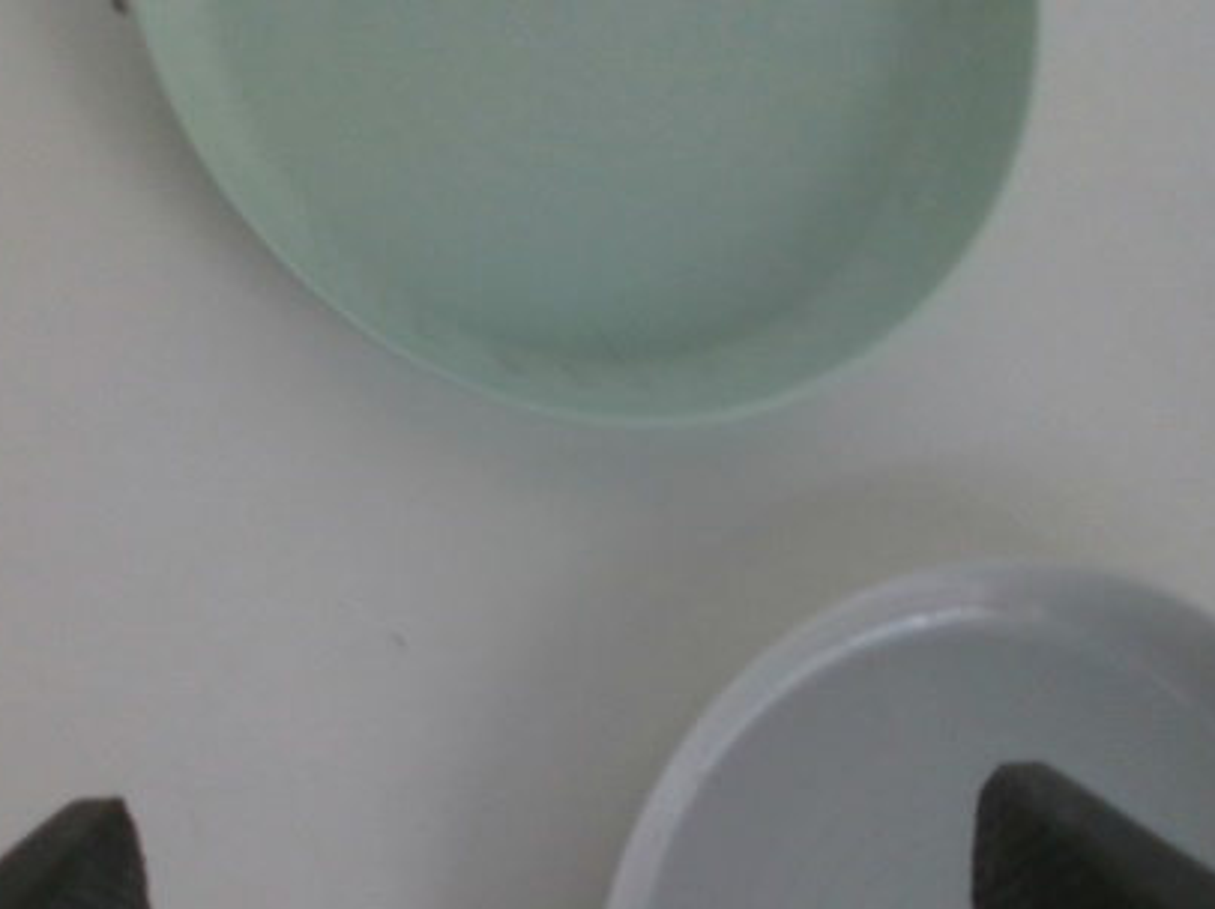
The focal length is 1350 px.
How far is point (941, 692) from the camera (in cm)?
29.4
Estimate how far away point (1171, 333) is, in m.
0.338
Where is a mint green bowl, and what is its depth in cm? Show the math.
Location: (626, 198)
Opposite edges: (240, 212), (986, 212)
Size in pixels = 986 - 240 = 746 px
Actual size: about 16.0 cm
Depth = focal length * actual size / size in pixels = 1350 * 16.0 / 746 = 29.0 cm
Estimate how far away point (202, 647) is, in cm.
26.2
